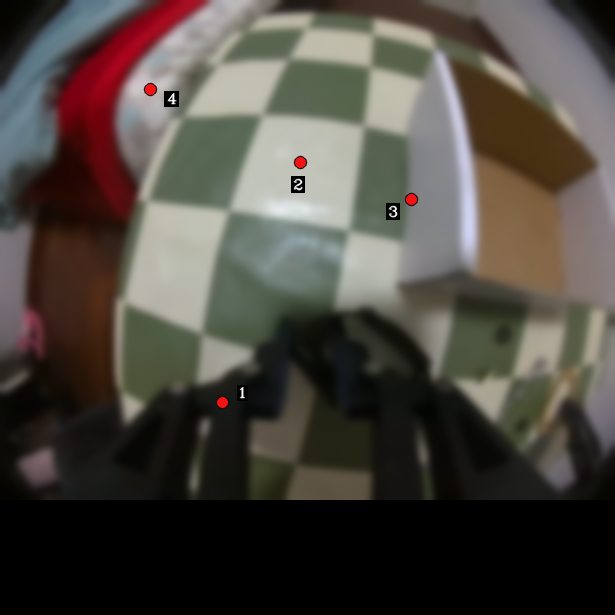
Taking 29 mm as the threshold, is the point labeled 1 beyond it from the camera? Yep.
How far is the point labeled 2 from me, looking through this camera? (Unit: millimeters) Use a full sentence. The z-distance from the camera to the point labeled 2 is 142 mm.
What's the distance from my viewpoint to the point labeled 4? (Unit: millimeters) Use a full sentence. From the lens, the point labeled 4 is about 165 mm away.
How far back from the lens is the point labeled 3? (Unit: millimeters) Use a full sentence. From the lens, the point labeled 3 is about 120 mm away.
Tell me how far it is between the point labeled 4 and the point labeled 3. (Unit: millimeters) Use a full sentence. The distance separating the point labeled 4 and the point labeled 3 is roughly 287 mm.
